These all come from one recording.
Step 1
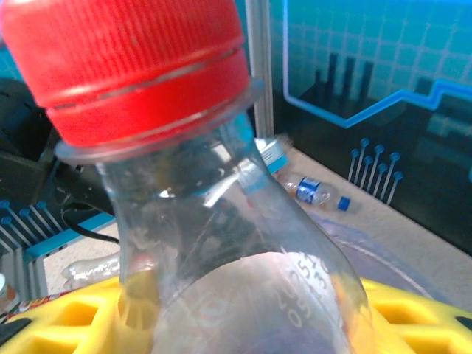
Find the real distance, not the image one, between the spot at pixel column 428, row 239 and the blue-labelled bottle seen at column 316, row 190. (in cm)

23.9

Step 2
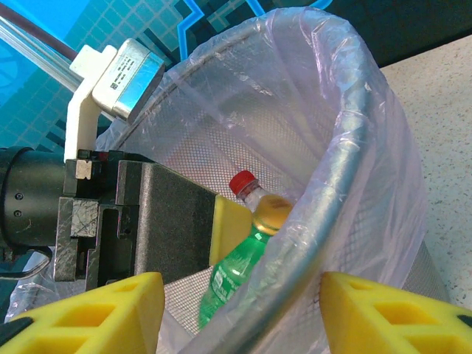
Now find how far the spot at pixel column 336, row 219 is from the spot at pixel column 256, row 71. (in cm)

17.2

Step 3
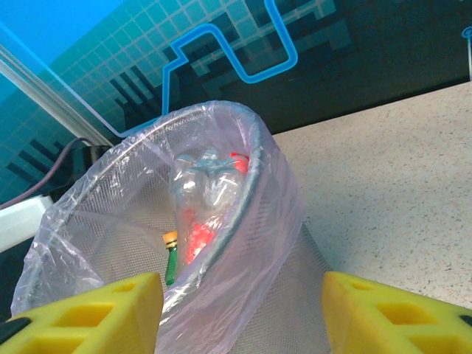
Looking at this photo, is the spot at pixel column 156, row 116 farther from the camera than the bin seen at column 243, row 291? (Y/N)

Y

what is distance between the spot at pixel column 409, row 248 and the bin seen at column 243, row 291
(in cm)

29.5

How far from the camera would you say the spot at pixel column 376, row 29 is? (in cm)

48.3

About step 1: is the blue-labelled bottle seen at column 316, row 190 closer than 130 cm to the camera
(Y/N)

Y

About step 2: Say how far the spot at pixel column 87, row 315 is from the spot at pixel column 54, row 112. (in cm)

84.2

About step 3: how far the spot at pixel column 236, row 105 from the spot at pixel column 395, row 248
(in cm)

29.3

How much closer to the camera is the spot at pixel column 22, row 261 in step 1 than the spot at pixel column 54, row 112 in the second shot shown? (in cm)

10.3

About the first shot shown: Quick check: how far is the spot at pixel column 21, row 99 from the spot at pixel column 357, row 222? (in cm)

61.6

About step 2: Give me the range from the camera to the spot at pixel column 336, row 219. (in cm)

8.1

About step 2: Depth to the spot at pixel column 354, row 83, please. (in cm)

10.7

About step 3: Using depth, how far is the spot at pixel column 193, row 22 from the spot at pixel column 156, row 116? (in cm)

29.1

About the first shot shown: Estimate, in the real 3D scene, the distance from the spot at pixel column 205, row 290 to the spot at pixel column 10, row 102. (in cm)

20.7

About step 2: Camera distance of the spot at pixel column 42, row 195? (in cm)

15.1

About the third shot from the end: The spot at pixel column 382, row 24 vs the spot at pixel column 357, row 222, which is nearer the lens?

spot at pixel column 382, row 24

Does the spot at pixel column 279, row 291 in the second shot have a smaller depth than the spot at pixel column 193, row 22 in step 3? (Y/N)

Y

